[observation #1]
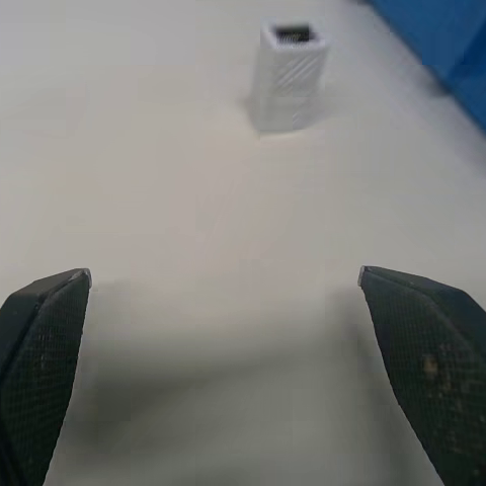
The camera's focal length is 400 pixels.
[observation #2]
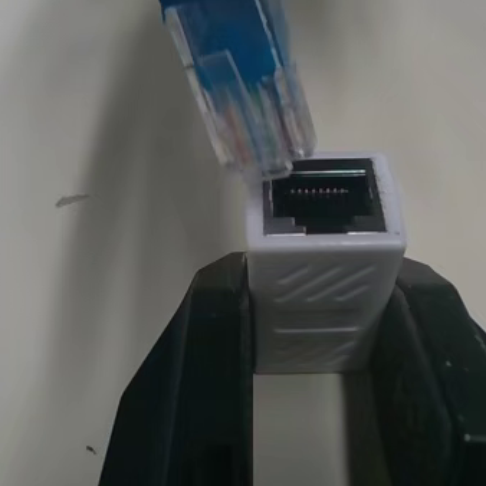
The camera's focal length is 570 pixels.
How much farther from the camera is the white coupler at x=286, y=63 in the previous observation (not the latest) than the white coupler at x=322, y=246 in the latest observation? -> 67 mm
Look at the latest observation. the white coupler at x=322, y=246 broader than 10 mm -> yes
